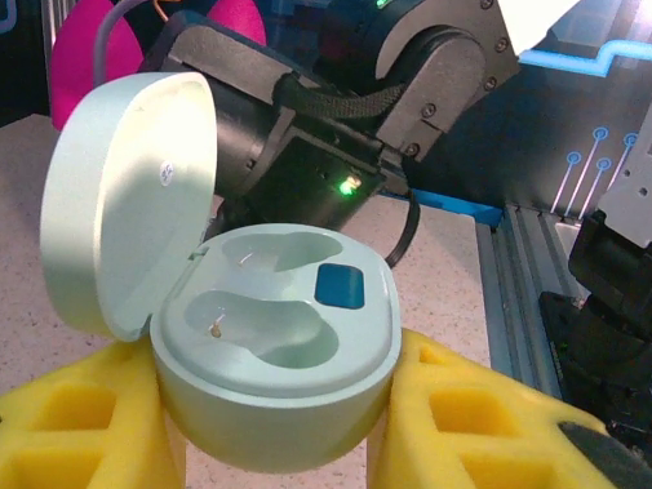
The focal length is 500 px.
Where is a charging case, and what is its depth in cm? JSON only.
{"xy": [270, 320], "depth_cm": 8.0}
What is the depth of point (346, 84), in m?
0.23
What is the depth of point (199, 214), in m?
0.11
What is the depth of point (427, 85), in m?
0.20
